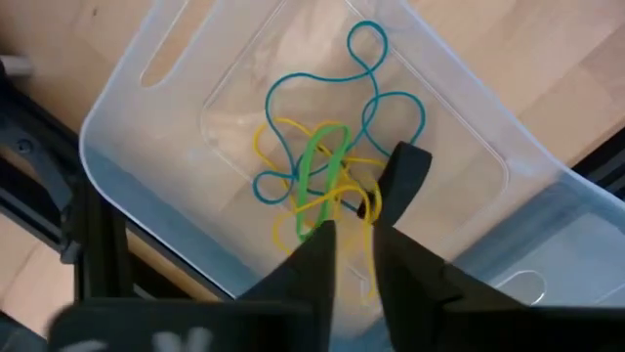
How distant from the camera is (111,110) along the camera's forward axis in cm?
20.3

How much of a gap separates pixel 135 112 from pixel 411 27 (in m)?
0.18

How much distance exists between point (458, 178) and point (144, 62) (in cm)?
20.6

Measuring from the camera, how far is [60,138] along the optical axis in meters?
0.20

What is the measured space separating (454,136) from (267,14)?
0.13 metres

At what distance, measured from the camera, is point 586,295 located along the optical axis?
21.4 centimetres

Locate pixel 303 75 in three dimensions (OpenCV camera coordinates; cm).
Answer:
(-0.7, -6.0, 18.5)

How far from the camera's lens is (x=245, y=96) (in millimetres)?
192

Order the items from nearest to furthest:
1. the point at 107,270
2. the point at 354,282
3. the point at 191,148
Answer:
the point at 107,270 < the point at 191,148 < the point at 354,282

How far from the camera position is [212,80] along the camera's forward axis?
191 millimetres

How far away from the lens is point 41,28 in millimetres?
191

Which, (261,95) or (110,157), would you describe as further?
(110,157)

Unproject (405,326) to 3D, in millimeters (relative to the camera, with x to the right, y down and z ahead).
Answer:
(21, 34, 73)

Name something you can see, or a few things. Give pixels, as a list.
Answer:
- clear bin (128, 127)
- yellow strand (369, 264)

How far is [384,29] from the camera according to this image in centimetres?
17.3

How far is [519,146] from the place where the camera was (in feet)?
0.61

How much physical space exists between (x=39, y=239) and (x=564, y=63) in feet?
1.13

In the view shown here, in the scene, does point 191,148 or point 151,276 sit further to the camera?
point 151,276
